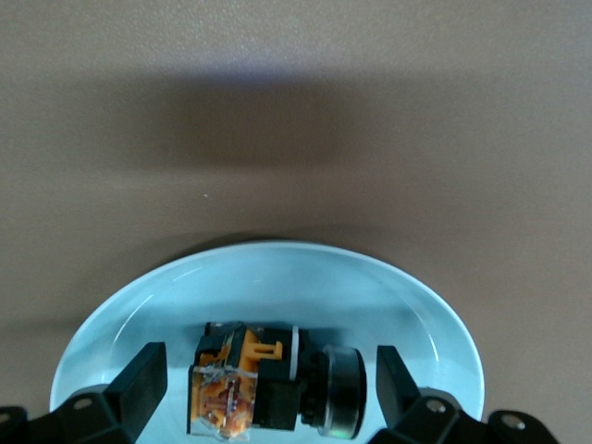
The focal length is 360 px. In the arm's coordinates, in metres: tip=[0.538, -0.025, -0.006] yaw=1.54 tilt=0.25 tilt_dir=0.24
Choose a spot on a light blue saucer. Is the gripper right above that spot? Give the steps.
Light blue saucer: pixel (278, 288)
Where the gripper would land: (274, 353)
Error right in the image ≈ 0.003 m
Error up in the image ≈ 0.035 m
Image right, in the arm's axes = (cos(yaw), sin(yaw)) = (cos(1.54), sin(1.54)) = (0.031, 1.000)
Image up, in the arm's axes = (-sin(yaw), cos(yaw)) = (-1.000, 0.031)
Move = error right × image right + error up × image up = 0.003 × (0.031, 1.000) + 0.035 × (-1.000, 0.031) = (-0.035, 0.004) m
Target = tip + move = (0.538, -0.025) + (-0.035, 0.004) = (0.503, -0.021) m
Length of the move = √((-0.035)² + 0.004²) = 0.035 m
Lined up (within 0.02 m)? 0.035 ≥ 0.02, so no
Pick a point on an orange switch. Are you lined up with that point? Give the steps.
Orange switch: pixel (264, 389)
Where the gripper would land: (274, 353)
Error right in the image ≈ -0.004 m
Error up in the image ≈ 0.011 m (measured in the arm's xy plane; from this camera angle, the point appears below the landing spot)
Image right, in the arm's axes = (cos(yaw), sin(yaw)) = (cos(1.54), sin(1.54)) = (0.031, 1.000)
Image up, in the arm's axes = (-sin(yaw), cos(yaw)) = (-1.000, 0.031)
Move = error right × image right + error up × image up = -0.004 × (0.031, 1.000) + 0.011 × (-1.000, 0.031) = (-0.011, -0.004) m
Target = tip + move = (0.538, -0.025) + (-0.011, -0.004) = (0.527, -0.029) m
Length of the move = √((-0.011)² + (-0.004)²) = 0.012 m
Lined up (within 0.02 m)? 0.012 < 0.02, so yes
